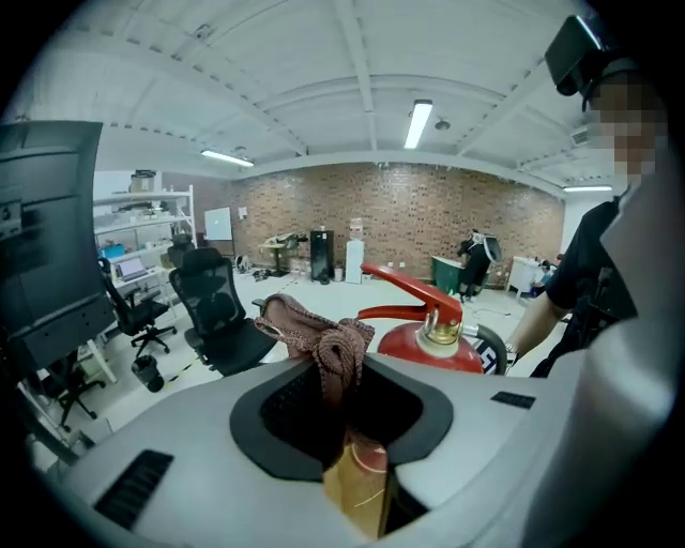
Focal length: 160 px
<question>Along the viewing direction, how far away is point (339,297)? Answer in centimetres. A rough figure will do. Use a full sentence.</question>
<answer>Point (339,297) is at a depth of 272 centimetres.</answer>
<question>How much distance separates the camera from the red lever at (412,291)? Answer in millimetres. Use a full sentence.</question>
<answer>In this image, the depth of the red lever at (412,291) is roughly 142 millimetres.</answer>
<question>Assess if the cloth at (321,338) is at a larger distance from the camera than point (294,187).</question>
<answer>no</answer>
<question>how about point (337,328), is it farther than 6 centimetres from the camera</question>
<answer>yes</answer>
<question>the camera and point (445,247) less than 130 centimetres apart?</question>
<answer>no</answer>
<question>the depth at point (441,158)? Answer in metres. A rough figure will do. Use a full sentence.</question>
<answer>Relative to the camera, point (441,158) sits at a depth of 2.54 metres.</answer>
